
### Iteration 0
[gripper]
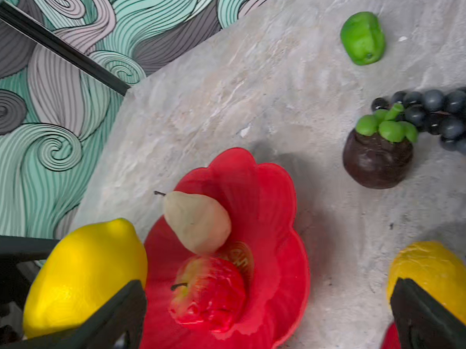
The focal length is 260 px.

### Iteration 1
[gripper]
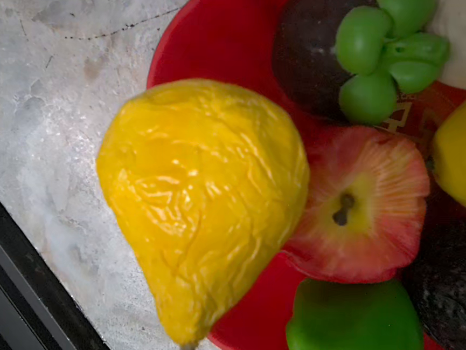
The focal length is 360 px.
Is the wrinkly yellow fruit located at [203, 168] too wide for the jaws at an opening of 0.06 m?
no
